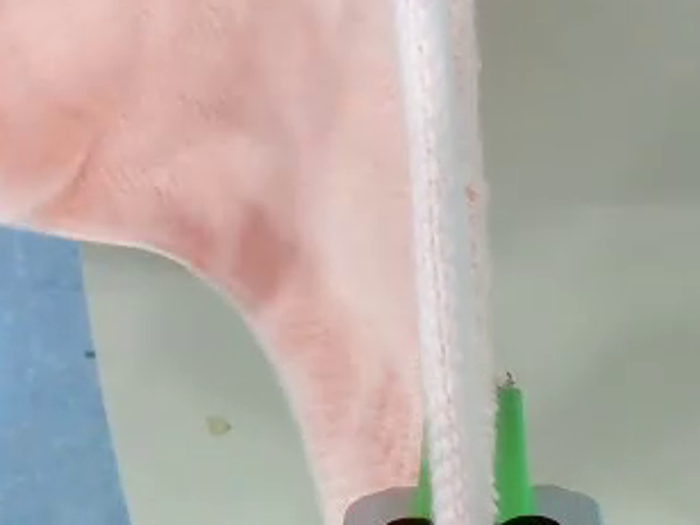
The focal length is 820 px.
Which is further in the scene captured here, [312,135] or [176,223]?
[176,223]

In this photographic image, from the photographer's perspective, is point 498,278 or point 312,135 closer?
point 312,135

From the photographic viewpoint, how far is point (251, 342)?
579mm

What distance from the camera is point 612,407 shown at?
0.510 meters

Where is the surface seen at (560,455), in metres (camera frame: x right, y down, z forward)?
(0.138, 0.131, 0.531)

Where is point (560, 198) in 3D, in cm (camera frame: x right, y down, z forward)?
(12.6, -3.8, 48.3)

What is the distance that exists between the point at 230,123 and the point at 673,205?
26.6 cm

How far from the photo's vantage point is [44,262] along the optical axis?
174.3 centimetres

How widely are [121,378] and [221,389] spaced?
8.9cm

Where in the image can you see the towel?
(437, 182)

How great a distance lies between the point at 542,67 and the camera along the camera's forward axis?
465 mm

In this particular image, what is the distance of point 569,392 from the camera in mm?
516

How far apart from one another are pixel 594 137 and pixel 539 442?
20.7 cm

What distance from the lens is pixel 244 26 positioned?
1.470 ft

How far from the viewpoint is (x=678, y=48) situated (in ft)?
1.433

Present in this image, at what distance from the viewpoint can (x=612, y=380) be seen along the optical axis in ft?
1.659

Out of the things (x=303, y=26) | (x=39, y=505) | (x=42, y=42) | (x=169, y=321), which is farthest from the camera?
(x=39, y=505)

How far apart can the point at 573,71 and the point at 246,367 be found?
0.997 feet
